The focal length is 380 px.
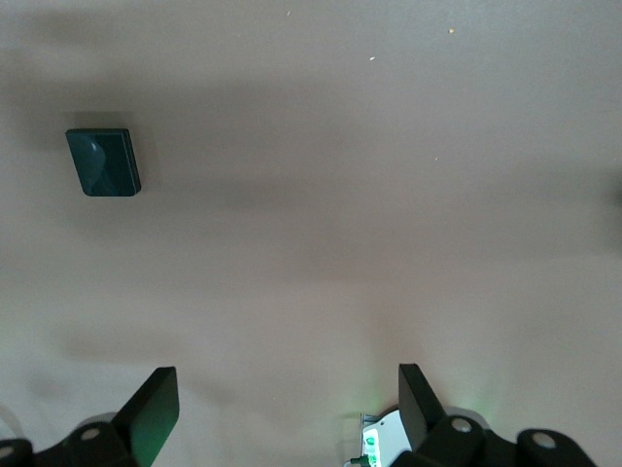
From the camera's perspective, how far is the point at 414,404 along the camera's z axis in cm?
12.4

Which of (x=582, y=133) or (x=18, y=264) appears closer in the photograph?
(x=582, y=133)

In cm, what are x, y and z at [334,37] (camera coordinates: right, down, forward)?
(2.3, -20.9, 39.6)

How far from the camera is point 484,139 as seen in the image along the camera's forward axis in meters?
0.435

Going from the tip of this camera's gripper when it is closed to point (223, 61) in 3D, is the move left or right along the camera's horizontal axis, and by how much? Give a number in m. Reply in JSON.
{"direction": "left", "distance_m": 0.089}

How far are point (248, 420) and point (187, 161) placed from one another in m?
0.496

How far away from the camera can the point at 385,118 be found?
16.97 inches

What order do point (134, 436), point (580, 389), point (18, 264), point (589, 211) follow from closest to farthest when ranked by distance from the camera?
point (134, 436) < point (589, 211) < point (18, 264) < point (580, 389)

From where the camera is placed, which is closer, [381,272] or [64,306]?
[381,272]

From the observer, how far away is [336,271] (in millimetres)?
532

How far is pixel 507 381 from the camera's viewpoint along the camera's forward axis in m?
0.611

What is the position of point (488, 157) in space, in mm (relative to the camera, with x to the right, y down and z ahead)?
(208, -92, 444)

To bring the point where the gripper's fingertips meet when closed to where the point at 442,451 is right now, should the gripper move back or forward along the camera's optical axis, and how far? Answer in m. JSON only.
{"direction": "back", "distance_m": 0.071}

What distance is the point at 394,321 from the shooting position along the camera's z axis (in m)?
0.566

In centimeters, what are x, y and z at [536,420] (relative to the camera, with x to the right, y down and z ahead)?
(39.0, 32.4, 64.9)

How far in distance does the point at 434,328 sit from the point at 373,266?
14.7 centimetres

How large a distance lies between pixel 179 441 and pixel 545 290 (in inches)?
28.06

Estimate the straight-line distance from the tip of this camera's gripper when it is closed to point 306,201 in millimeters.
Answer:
337

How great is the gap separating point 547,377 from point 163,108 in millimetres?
690

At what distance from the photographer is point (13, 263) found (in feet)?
1.835

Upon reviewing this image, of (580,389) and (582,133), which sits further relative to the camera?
(580,389)

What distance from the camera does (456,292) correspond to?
53.5 centimetres

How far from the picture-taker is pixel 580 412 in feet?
2.074

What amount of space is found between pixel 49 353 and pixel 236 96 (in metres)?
0.563

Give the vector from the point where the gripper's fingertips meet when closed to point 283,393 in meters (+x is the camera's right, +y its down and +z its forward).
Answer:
(-0.042, 0.217, 0.492)

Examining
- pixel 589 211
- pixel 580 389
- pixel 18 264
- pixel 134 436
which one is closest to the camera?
pixel 134 436

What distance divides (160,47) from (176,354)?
18.32 inches
